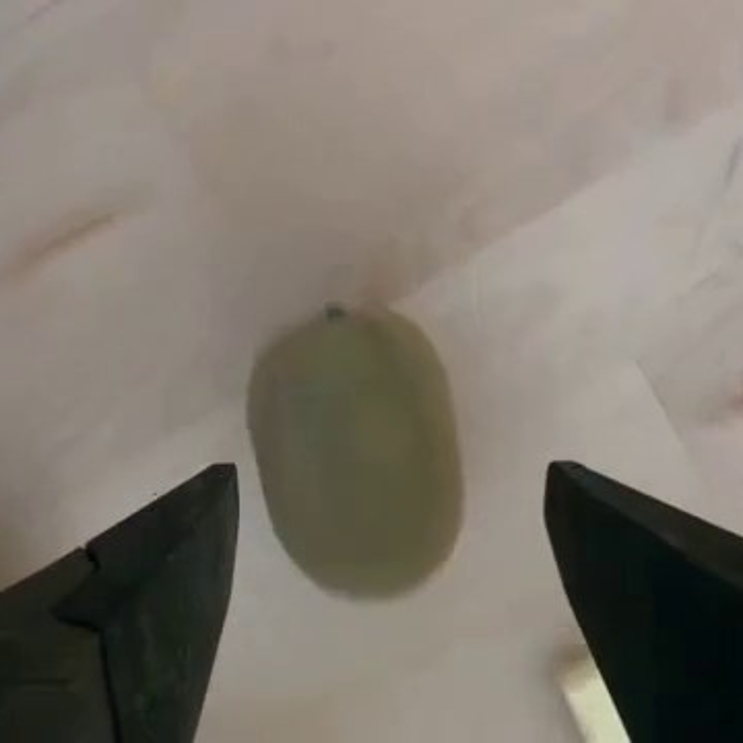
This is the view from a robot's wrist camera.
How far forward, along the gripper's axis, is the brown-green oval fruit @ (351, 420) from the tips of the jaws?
4.8 cm along the approach axis.
